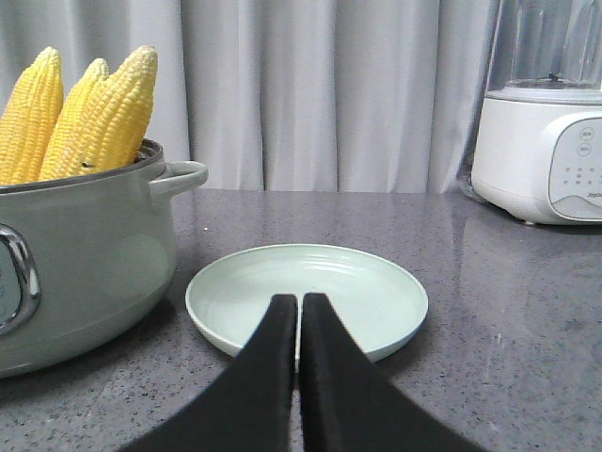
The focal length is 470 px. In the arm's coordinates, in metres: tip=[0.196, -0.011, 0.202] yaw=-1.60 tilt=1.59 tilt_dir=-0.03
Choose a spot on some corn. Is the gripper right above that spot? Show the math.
Corn: at (103, 114)
Where the gripper would land: below the image
Error right in the image ~ -0.134 m
Error up in the image ~ 0.221 m
Image right, in the arm's axes = (cos(yaw), sin(yaw)) = (cos(-1.60), sin(-1.60)) = (-0.029, -1.000)
Image up, in the arm's axes = (-sin(yaw), cos(yaw)) = (1.000, -0.029)
Move = error right * image right + error up * image up = -0.134 * (-0.029, -1.000) + 0.221 * (1.000, -0.029) = (0.225, 0.128) m
Goal = tip + move = (0.196, -0.011) + (0.225, 0.128) = (0.421, 0.117) m
Length of the move = sqrt(0.225**2 + 0.128**2) = 0.259 m
Lined up (within 0.02 m)? 0.259 >= 0.02, so no
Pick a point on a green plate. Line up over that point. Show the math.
Green plate: at (357, 282)
Where the gripper would land: below the image
Error right in the image ~ 0.057 m
Error up in the image ~ 0.281 m
Image right, in the arm's axes = (cos(yaw), sin(yaw)) = (cos(-1.60), sin(-1.60)) = (-0.029, -1.000)
Image up, in the arm's axes = (-sin(yaw), cos(yaw)) = (1.000, -0.029)
Move = error right * image right + error up * image up = 0.057 * (-0.029, -1.000) + 0.281 * (1.000, -0.029) = (0.279, -0.065) m
Goal = tip + move = (0.196, -0.011) + (0.279, -0.065) = (0.475, -0.076) m
Length of the move = sqrt(0.279**2 + (-0.065)**2) = 0.286 m
Lined up before moving (within 0.02 m)? 0.286 >= 0.02, so no
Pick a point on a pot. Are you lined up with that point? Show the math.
Pot: at (85, 273)
Where the gripper would land: below the image
Error right in the image ~ -0.135 m
Error up in the image ~ 0.165 m
Image right, in the arm's axes = (cos(yaw), sin(yaw)) = (cos(-1.60), sin(-1.60)) = (-0.029, -1.000)
Image up, in the arm's axes = (-sin(yaw), cos(yaw)) = (1.000, -0.029)
Move = error right * image right + error up * image up = -0.135 * (-0.029, -1.000) + 0.165 * (1.000, -0.029) = (0.169, 0.130) m
Goal = tip + move = (0.196, -0.011) + (0.169, 0.130) = (0.365, 0.119) m
Length of the move = sqrt(0.169**2 + 0.130**2) = 0.213 m
Lined up (within 0.02 m)? 0.213 >= 0.02, so no
